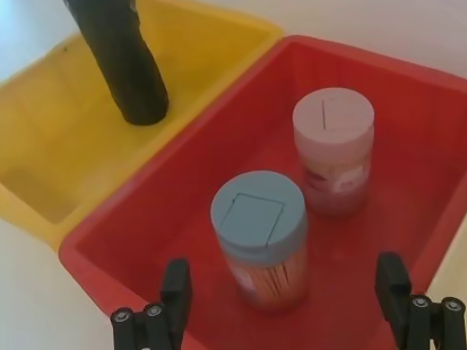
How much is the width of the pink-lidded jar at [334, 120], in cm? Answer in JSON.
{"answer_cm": 4.3}

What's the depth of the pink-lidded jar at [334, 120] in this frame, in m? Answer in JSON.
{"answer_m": 0.271}

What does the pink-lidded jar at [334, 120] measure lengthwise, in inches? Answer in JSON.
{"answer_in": 3.4}

